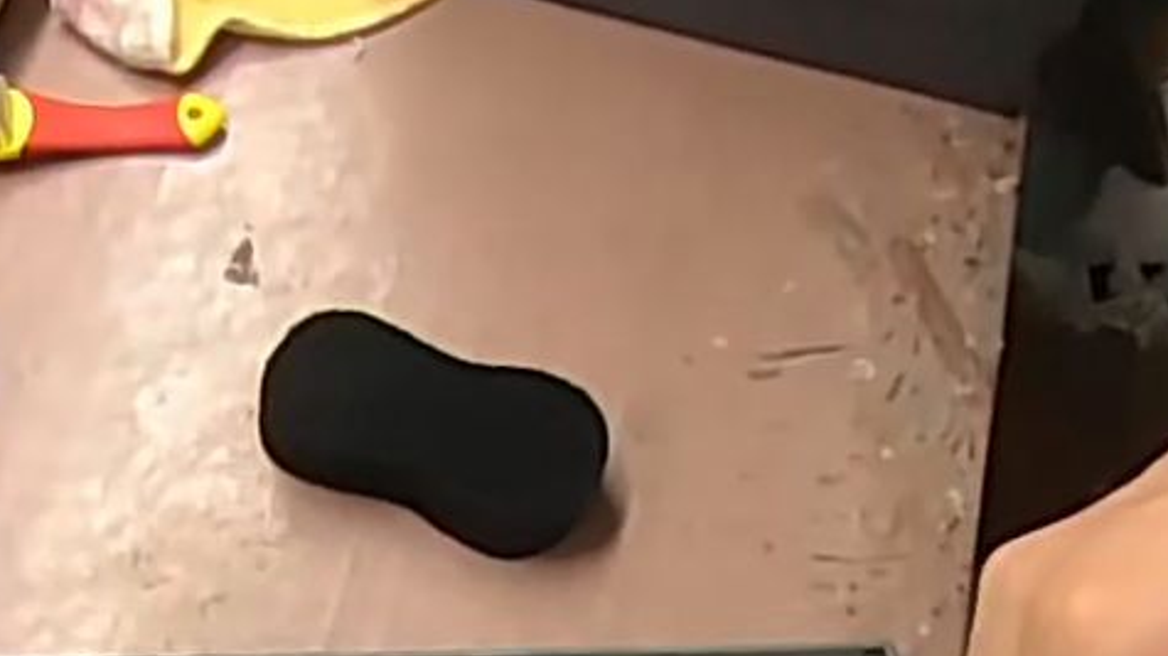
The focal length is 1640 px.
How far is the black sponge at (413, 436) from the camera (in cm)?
61.7
